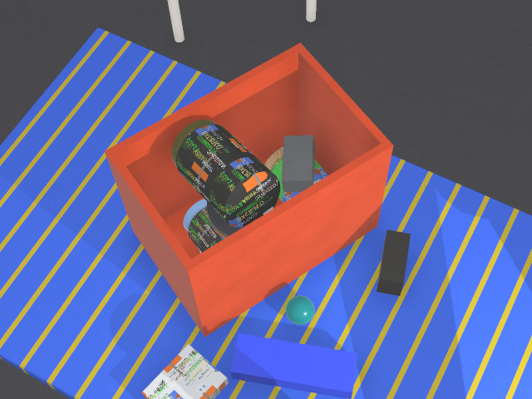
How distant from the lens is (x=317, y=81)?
3.663 ft

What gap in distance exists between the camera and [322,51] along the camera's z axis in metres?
2.348

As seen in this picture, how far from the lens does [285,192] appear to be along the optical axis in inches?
47.26

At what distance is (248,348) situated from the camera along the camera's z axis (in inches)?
44.03

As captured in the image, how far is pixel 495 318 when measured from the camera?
1.163 m

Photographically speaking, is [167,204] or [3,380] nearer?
[167,204]

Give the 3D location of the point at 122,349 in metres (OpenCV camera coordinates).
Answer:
(-0.197, 0.206, 1.154)

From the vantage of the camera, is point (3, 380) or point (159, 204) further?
point (3, 380)

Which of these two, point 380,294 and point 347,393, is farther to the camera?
point 380,294

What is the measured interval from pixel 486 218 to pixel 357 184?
10.64 inches

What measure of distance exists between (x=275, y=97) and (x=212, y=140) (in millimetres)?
160

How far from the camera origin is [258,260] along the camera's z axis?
3.501 feet

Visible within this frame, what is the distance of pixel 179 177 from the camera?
118.3 cm

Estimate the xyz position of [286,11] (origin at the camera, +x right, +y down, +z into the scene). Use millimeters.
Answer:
(59, -543, 2424)

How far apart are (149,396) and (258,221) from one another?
11.33 inches

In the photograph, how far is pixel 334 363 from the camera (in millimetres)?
1105

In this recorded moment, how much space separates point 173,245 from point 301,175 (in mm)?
244

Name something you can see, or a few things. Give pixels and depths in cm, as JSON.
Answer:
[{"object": "box", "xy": [187, 378], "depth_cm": 110.6}, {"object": "jar", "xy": [225, 173], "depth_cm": 101.7}]
